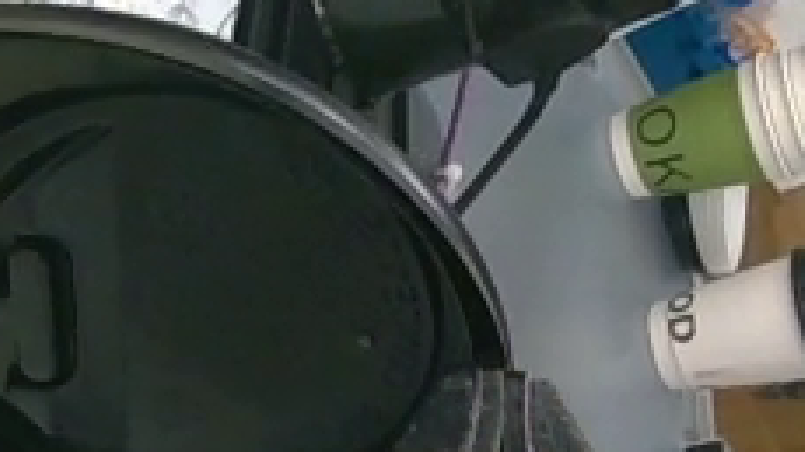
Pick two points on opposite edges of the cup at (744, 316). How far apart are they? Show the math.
Real span ≈ 7.0 cm
Endpoints: (732, 279), (766, 382)
Apparent span = √((766 − 732)² + (382 − 279)²) = 108 px
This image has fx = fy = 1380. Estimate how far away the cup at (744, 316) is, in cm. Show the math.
Distance = focal length × real span / apparent span = 1380 × 7.0 / 108 = 89.4 cm
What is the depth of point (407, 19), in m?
0.539
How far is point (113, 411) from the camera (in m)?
0.168
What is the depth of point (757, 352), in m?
0.889
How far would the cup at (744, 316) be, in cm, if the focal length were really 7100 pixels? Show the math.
Distance = focal length × real span / apparent span = 7100 × 7.0 / 108 = 460.2 cm
